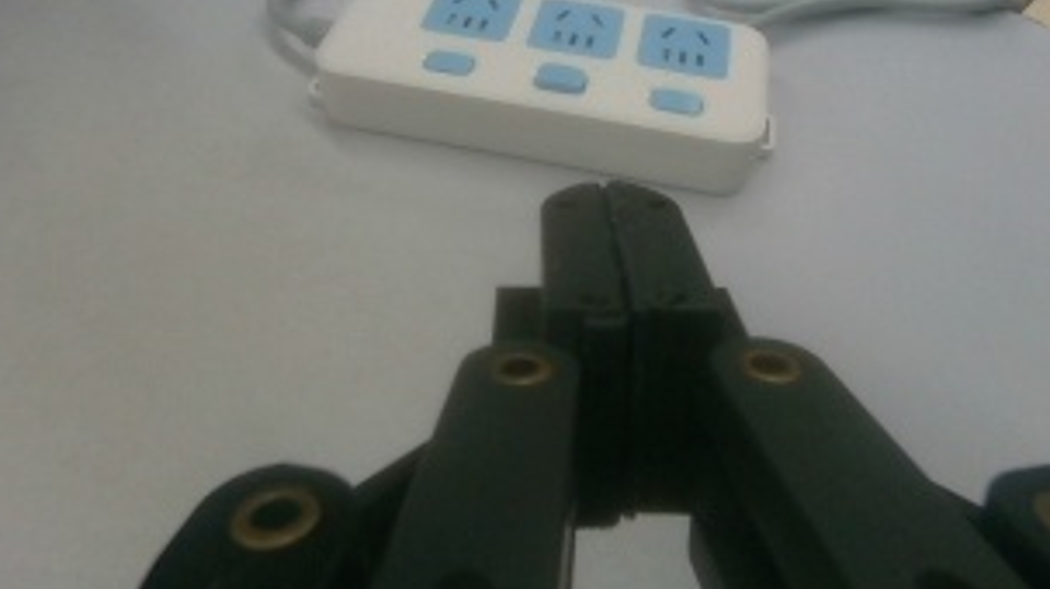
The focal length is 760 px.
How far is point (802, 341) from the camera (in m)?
0.241
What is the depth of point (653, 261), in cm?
9.2
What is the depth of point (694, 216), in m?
0.274
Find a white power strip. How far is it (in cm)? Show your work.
Position in the image: (611, 88)
Endpoints: (323, 38), (767, 115)
Apparent size = sqrt((767 - 323)^2 + (115 - 38)^2) = 451 px
True size: about 16.7 cm
Distance from the camera = focal length * true size / apparent size = 760 * 16.7 / 451 = 28.1 cm
